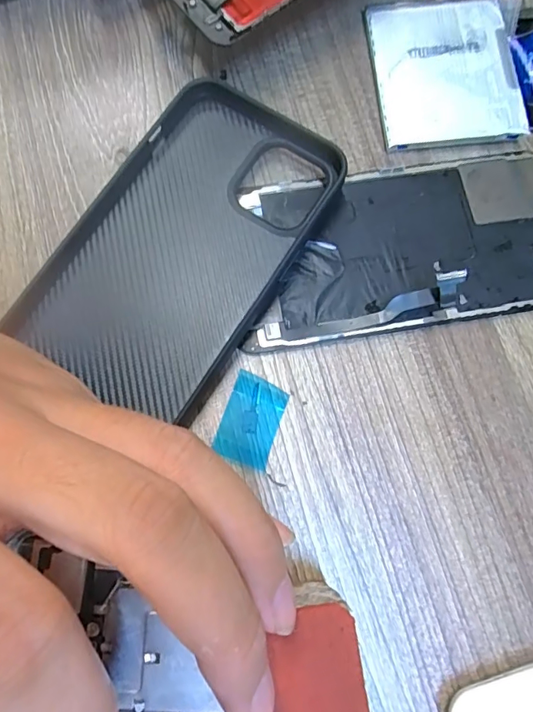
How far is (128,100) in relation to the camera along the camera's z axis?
0.725 ft

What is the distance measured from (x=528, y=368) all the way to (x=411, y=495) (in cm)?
7.4

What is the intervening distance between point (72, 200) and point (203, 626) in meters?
0.182

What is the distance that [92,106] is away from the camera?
22.1cm

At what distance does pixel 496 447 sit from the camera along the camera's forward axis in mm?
193

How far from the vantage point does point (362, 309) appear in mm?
202

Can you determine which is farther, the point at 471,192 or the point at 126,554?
the point at 471,192

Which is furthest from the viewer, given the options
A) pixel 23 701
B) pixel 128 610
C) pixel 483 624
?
pixel 483 624

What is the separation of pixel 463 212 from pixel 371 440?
0.367 feet

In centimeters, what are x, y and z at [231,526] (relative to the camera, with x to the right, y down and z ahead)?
(-0.8, 4.1, 11.3)

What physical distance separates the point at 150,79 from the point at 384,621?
253mm

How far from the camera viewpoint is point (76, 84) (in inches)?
8.69

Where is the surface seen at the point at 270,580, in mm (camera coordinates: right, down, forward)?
(1, 57, 120)

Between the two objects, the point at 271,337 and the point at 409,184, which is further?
the point at 409,184

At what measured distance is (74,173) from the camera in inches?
8.29

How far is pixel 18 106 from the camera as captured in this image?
0.217m

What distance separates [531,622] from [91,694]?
16.2 cm

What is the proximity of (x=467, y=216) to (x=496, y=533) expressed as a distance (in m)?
0.135

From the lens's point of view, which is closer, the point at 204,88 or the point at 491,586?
the point at 491,586

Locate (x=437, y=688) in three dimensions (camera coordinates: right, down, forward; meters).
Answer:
(0.061, 0.119, 0.170)

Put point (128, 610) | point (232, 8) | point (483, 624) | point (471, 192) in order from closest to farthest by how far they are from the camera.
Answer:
1. point (128, 610)
2. point (483, 624)
3. point (232, 8)
4. point (471, 192)

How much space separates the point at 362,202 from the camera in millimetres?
214

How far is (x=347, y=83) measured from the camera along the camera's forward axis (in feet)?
0.759
